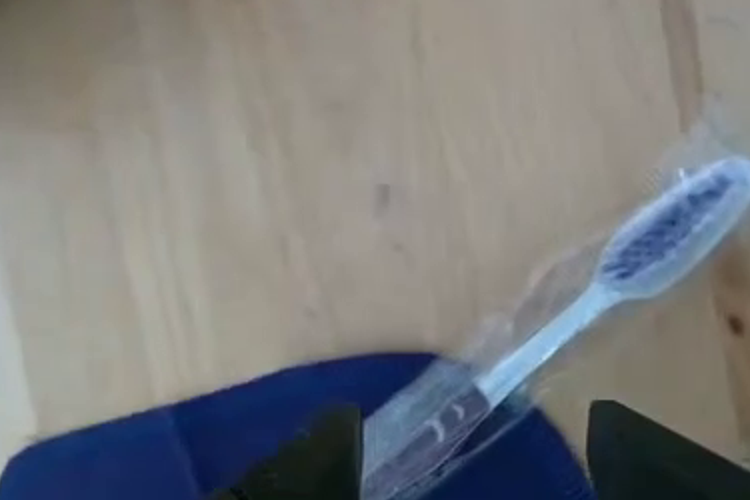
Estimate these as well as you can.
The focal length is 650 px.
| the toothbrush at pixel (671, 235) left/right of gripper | Right. |
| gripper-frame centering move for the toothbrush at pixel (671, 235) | 0.039m to the right, 0.027m up. |
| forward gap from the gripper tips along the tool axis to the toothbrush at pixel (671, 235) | 0.023m. |
